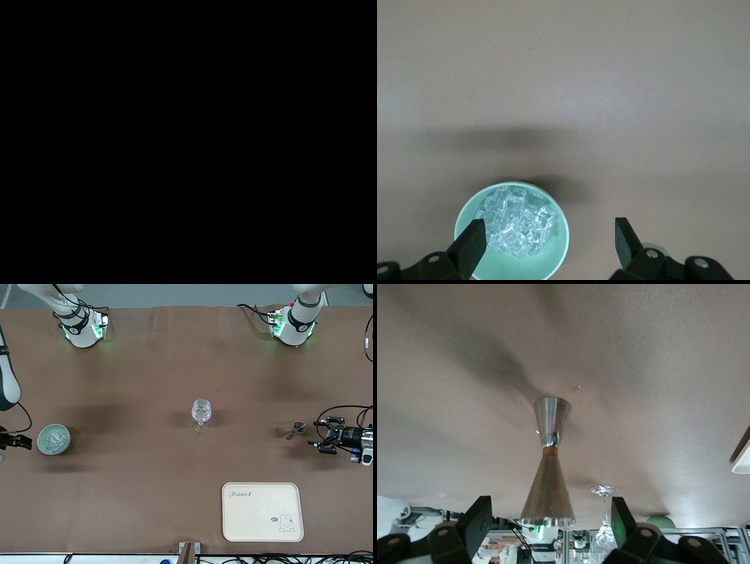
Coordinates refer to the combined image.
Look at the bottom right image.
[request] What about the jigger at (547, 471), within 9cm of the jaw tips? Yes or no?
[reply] yes
